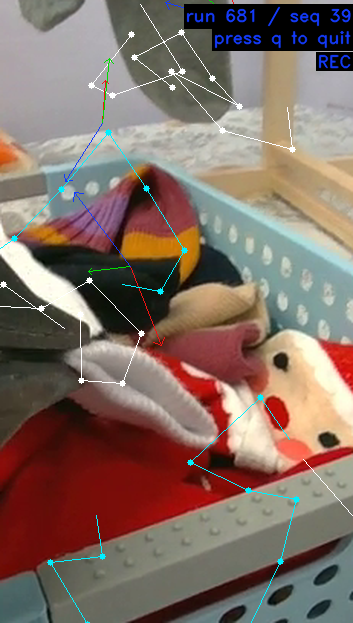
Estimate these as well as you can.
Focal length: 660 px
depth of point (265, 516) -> 13.8 centimetres
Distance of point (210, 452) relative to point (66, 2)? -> 24.4 centimetres
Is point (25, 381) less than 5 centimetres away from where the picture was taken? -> no
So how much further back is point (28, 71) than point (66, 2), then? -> 48.7 centimetres
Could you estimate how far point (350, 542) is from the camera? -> 16.2 centimetres
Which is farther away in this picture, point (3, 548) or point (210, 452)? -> point (210, 452)
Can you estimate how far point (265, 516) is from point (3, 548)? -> 5.9 centimetres
